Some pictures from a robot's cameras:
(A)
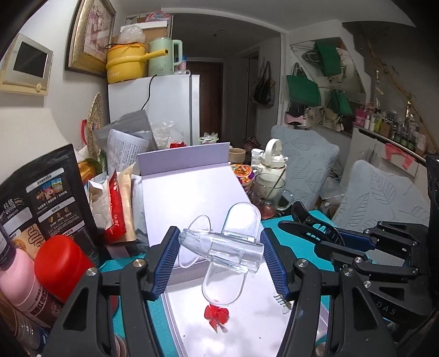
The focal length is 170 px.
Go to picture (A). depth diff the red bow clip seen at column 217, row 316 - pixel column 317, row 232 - 0.074 m
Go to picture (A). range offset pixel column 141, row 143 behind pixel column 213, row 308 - 0.190 m
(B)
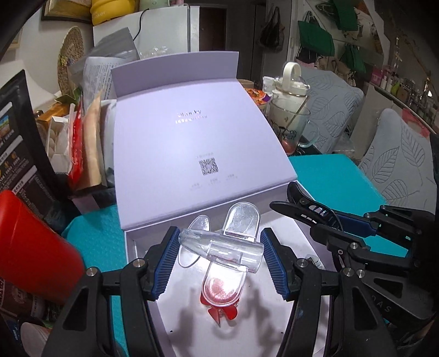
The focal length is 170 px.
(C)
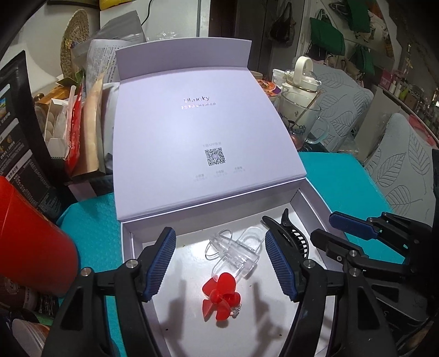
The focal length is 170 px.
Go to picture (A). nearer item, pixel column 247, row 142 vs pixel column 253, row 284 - pixel column 253, row 284
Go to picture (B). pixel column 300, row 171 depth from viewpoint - 0.291 m
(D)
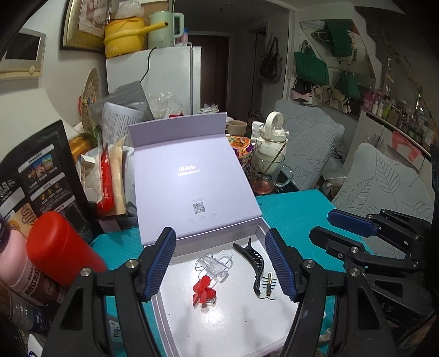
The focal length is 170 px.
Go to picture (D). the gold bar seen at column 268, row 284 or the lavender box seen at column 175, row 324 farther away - the gold bar
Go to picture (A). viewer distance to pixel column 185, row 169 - 0.398 m
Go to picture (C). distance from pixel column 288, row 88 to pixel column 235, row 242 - 0.351 m
